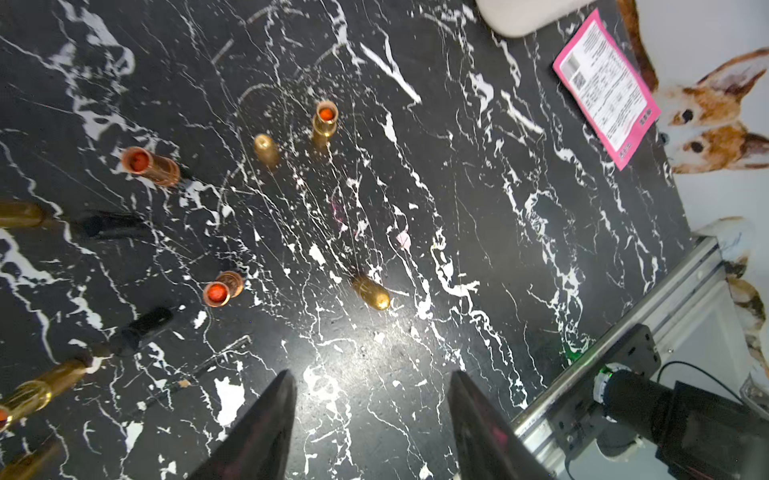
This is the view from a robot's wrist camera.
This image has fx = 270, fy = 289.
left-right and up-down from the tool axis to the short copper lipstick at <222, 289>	left by 10.5 cm, then down by 2.8 cm
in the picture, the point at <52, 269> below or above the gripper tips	above
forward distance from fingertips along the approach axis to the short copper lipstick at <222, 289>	8.7 cm
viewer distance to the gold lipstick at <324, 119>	20.8 cm
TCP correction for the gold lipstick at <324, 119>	left by 4.0 cm, then up by 6.8 cm
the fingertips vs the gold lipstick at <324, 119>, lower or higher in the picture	lower
